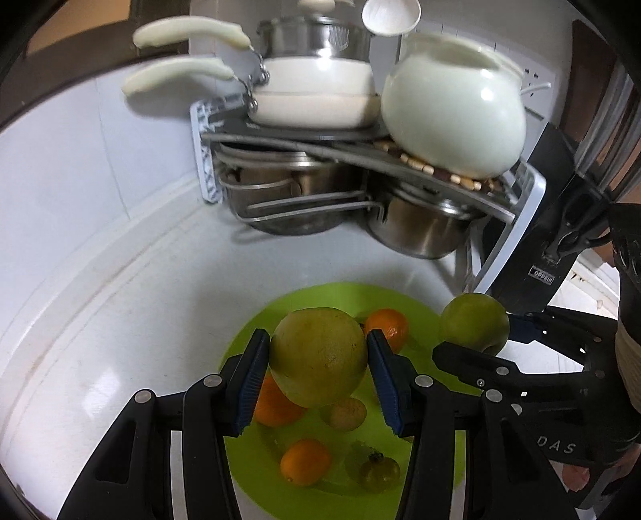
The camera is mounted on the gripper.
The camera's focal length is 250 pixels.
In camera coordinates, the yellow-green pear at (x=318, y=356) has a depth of ten centimetres.
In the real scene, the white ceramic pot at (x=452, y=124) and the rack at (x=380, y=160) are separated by eight centimetres, point to point.
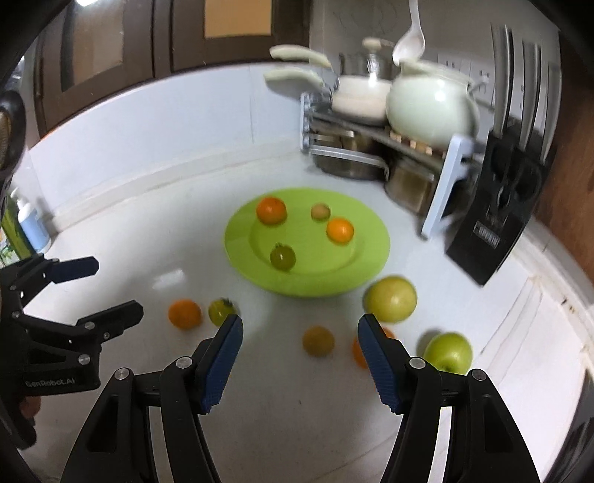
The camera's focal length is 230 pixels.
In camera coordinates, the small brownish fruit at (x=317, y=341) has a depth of nineteen centimetres.
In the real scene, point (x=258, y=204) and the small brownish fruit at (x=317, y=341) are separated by twenty-one centimetres, point to point.
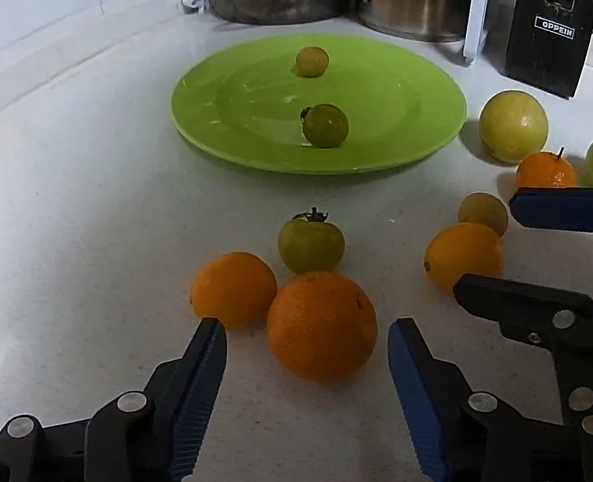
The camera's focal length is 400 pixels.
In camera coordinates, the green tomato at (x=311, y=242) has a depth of seventeen centimetres.
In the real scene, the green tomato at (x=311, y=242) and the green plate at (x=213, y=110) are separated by fifteen centimetres, point to point.
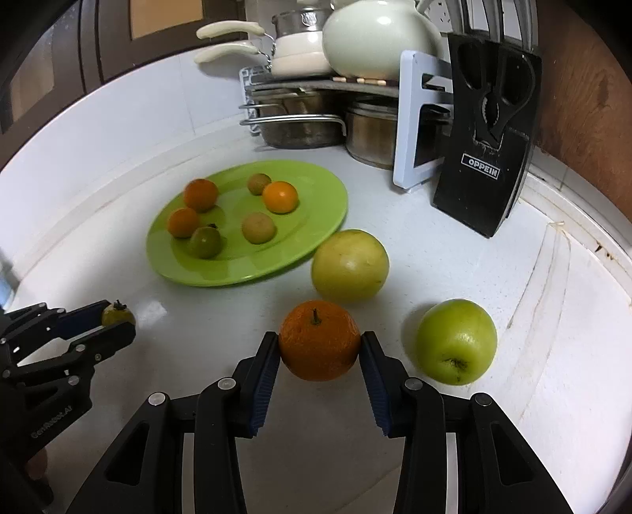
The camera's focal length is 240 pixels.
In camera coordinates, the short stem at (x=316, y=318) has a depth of eleven centimetres.
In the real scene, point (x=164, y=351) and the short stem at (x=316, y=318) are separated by thirteen centimetres, point to point.
